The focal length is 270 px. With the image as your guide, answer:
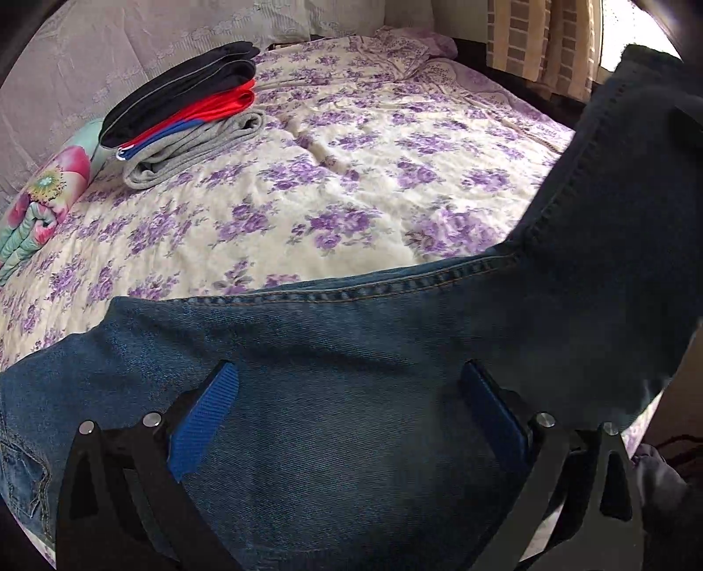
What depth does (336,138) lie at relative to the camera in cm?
29.8

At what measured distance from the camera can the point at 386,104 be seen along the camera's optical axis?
386 millimetres

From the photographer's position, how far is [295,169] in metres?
0.249

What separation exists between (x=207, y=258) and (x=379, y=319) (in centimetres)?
13.7

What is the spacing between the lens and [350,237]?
17.9 cm

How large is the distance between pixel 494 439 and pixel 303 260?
143mm

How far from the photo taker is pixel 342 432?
9.3cm

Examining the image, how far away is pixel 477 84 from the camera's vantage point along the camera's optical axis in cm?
47.9

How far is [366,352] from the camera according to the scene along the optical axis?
0.369 feet

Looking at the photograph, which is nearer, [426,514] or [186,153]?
[426,514]

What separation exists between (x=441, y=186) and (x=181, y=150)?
1.126 ft

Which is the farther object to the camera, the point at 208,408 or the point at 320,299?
the point at 320,299

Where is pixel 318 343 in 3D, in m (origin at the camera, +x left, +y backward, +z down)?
(0.013, -0.113, 0.023)

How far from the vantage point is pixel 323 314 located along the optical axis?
0.120m

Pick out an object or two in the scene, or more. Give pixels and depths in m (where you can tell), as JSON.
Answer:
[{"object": "floral bedspread", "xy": [352, 176], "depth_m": 0.237}, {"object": "rolled flowered blanket", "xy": [48, 193]}]

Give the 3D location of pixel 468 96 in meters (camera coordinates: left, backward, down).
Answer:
(-0.264, -0.445, -0.425)

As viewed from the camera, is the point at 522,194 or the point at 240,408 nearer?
the point at 240,408

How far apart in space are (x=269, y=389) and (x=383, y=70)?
29.06 inches
